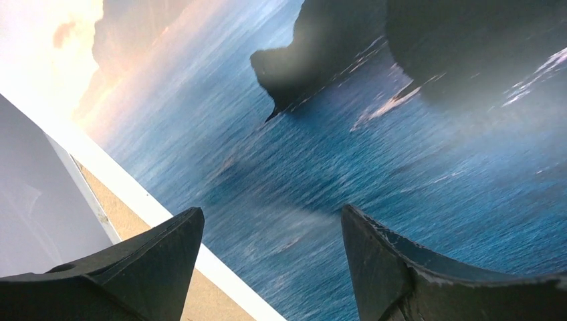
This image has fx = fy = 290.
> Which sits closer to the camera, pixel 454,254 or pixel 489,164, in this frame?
pixel 489,164
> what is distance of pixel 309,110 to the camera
13.0 centimetres
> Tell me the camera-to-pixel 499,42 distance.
11.0 centimetres
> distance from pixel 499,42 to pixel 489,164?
5.2 centimetres
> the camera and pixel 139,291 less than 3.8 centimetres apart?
no
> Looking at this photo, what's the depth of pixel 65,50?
13.3 centimetres
